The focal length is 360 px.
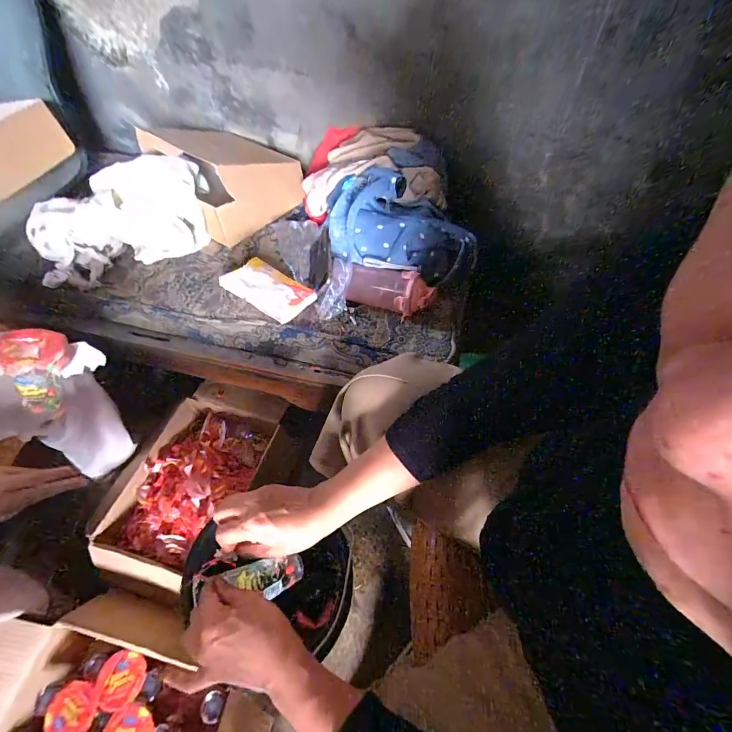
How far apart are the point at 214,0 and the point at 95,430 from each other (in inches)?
34.70

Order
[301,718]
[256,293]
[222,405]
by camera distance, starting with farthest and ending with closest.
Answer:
[222,405] > [256,293] > [301,718]

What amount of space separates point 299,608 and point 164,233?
0.77 meters

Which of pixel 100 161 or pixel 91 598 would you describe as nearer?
pixel 91 598

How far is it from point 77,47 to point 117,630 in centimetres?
122.7

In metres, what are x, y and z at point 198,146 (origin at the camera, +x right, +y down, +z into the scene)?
(-0.391, -0.512, 0.833)

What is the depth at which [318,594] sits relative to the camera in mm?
628

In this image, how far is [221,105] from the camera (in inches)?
33.29

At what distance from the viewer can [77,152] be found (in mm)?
772

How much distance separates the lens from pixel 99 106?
92.5 centimetres

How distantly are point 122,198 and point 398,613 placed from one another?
103.5 cm

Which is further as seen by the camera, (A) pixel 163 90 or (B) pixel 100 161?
(B) pixel 100 161

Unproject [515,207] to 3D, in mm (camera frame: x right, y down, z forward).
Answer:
(319, -337, 760)

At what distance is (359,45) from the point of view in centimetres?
70.5

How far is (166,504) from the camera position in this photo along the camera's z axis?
2.392 ft

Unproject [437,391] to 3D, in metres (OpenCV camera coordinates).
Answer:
(0.091, 0.033, 0.455)

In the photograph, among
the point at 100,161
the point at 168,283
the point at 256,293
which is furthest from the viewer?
the point at 100,161

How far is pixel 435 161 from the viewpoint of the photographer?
2.402 feet

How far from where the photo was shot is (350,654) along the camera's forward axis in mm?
694

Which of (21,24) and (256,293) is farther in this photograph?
(21,24)

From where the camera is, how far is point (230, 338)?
707mm

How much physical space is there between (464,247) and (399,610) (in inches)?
29.62

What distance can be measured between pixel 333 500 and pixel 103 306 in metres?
0.66
